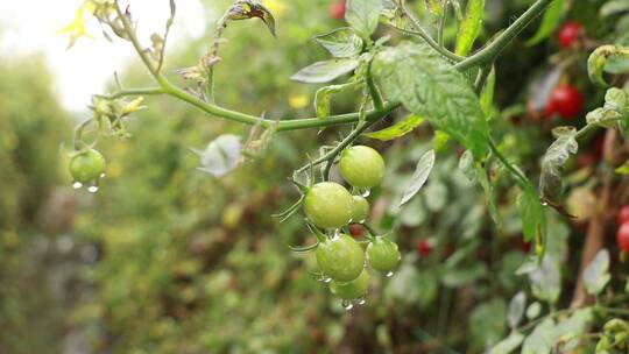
Judging by the image, how wide do you think the green cherry tomato at pixel (x=329, y=205) is? Use mm.
21

I'm curious how long the cluster of green tomatoes is. Use mm.
68

Can u tell how long the green leaf at pixel (x=433, y=92) is
Use mm.
54

